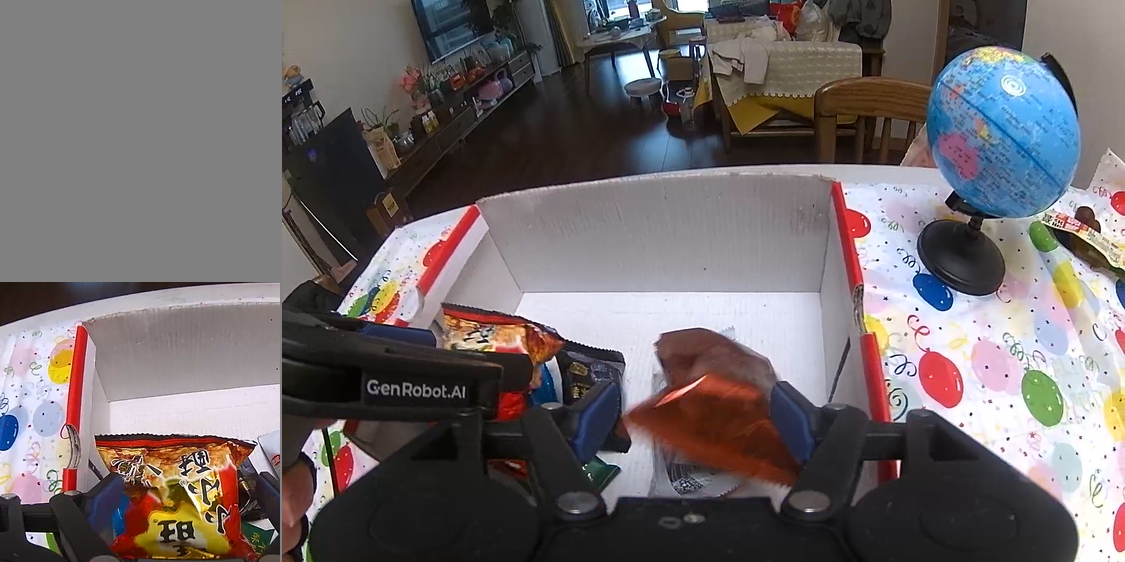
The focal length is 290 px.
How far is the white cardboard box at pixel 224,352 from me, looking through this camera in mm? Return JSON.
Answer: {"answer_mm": 248}
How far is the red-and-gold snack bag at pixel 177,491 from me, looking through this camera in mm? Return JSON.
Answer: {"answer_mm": 150}
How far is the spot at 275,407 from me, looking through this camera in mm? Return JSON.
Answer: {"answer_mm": 274}
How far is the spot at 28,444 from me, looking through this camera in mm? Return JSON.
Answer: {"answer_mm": 290}
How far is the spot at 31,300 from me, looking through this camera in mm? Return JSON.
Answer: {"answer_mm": 1732}
